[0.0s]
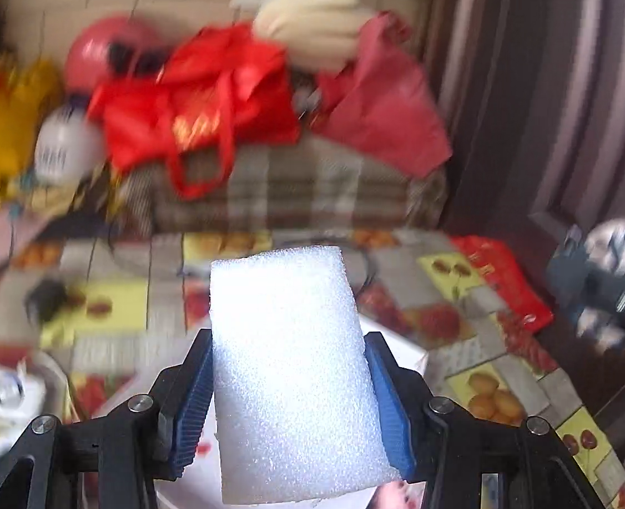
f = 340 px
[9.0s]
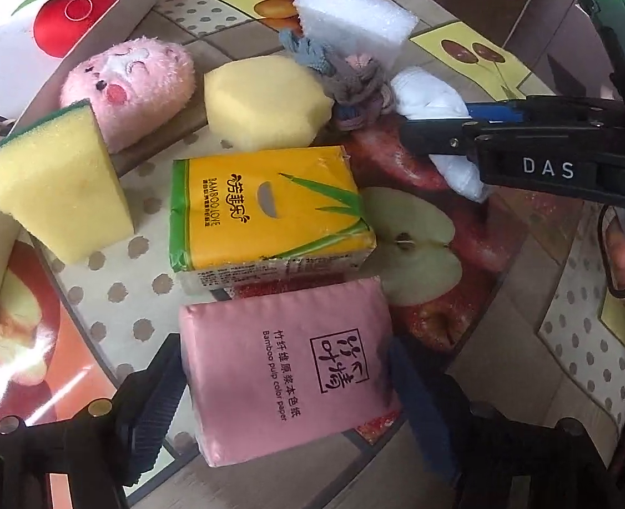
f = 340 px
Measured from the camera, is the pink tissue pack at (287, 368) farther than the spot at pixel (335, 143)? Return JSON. {"value": false}
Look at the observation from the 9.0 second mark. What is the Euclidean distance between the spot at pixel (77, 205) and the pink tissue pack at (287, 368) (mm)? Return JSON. {"value_mm": 89}
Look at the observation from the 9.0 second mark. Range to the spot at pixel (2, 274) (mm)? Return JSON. {"value_mm": 106}
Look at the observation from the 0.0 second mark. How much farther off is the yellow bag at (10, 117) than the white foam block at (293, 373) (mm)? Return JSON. {"value_mm": 345}
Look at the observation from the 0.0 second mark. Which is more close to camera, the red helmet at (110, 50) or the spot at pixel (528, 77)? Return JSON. {"value": "red helmet at (110, 50)"}
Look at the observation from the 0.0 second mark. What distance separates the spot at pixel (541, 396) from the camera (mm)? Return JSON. {"value_mm": 403}
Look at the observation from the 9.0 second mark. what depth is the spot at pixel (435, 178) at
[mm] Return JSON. {"value_mm": 182}
